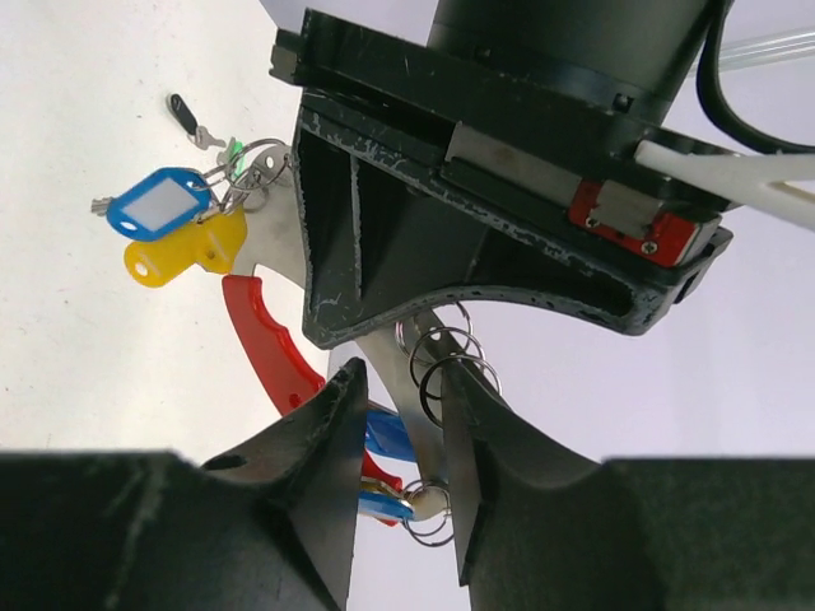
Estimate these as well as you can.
Input: Advance the TCP 10 cm along its approach direction: would it remain short of the blue tag at 182,197? Format: JSON
Output: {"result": false}
Input: Side of the blue tag at 182,197 with respect to the end effector: left or right? Format: JSON
Output: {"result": "left"}
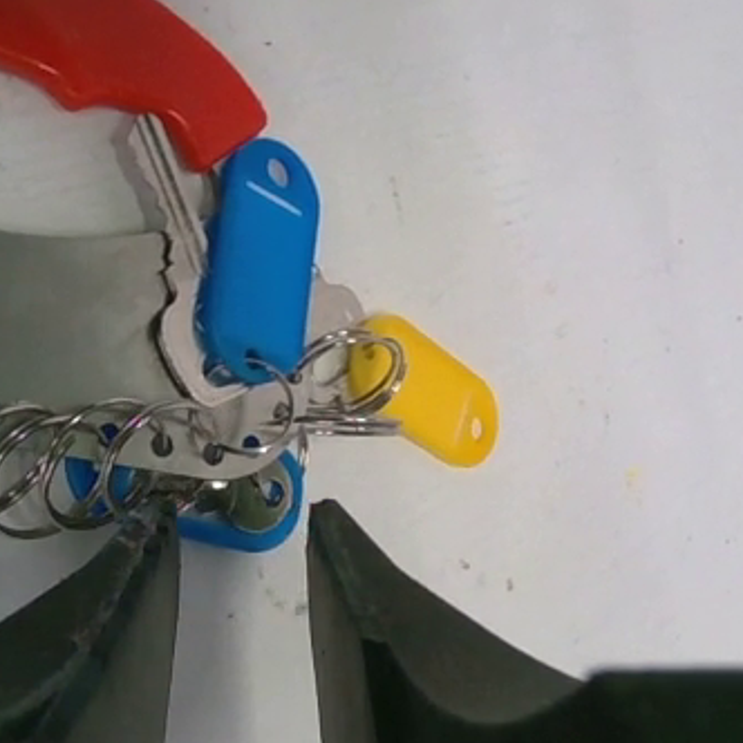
Input: Advance the TCP 2 cm along its approach direction: would it remain short of the yellow-capped key at 444,403? Format: JSON
Output: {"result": true}
Input: Side of the yellow-capped key at 444,403 with respect to the end effector: left or right? Format: JSON
Output: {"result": "right"}
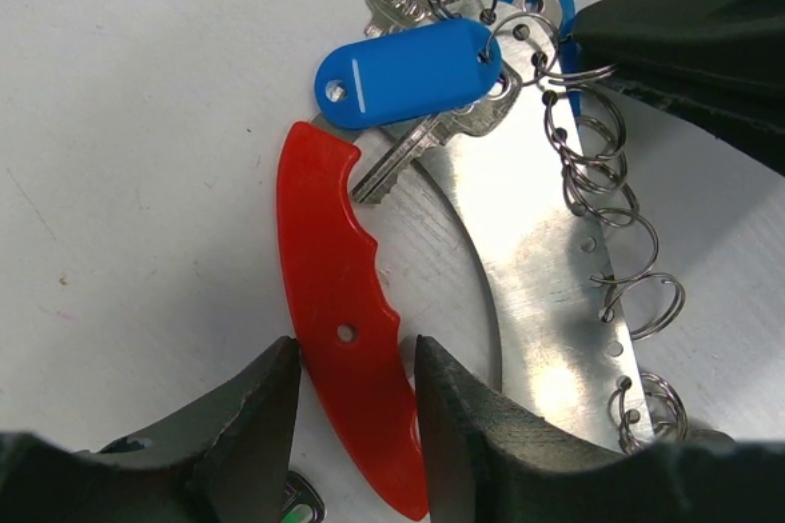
Input: Advance the TCP 3 cm along its approach direction: would it remain short of the blue key at 433,68? Format: JSON
Output: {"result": true}
Input: Side of the blue key at 433,68 with respect to the end effector: left or right? Format: JSON
Output: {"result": "right"}
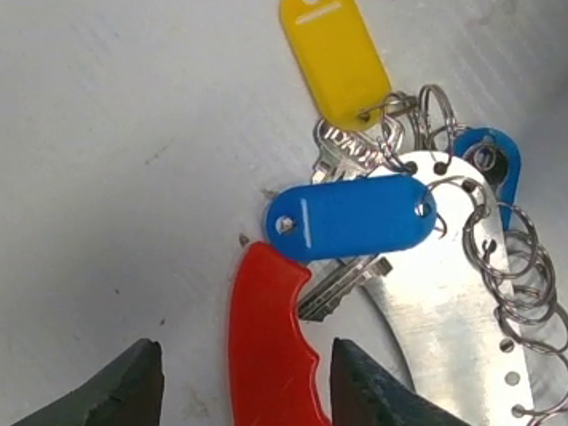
Input: Advance the TCP 10 cm along its approach direction: would it remain short of the blue key at 380,214? Format: JSON
Output: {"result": false}
Input: Side of the yellow-capped key at 327,34 with respect to the end effector: left or right? Format: JSON
Output: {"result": "right"}
